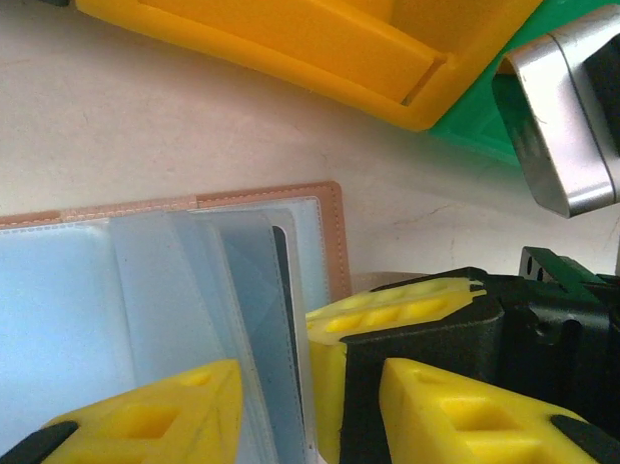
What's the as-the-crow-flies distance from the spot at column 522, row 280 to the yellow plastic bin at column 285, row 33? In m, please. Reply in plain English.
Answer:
Straight line: 0.095m.
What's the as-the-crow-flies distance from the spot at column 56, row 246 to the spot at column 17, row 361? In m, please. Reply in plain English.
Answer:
Straight line: 0.037m.
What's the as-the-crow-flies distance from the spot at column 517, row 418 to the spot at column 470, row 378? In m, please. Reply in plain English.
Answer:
Straight line: 0.015m.
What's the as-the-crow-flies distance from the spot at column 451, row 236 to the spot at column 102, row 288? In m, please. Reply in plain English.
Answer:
Straight line: 0.153m.
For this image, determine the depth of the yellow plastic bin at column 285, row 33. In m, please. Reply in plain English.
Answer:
The camera is 0.112m from the yellow plastic bin at column 285, row 33.
